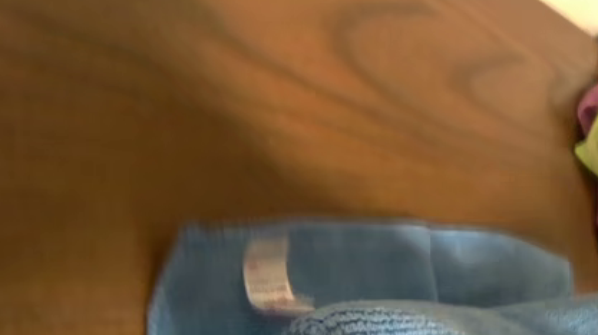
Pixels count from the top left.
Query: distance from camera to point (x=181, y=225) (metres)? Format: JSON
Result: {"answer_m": 0.168}
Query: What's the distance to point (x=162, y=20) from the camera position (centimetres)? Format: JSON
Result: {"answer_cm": 18.0}
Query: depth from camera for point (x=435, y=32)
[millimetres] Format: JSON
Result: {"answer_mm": 295}
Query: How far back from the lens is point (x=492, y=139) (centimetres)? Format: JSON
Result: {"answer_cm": 31.6}
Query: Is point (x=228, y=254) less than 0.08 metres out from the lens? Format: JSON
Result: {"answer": false}
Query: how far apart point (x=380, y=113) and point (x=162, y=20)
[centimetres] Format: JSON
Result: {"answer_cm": 11.9}
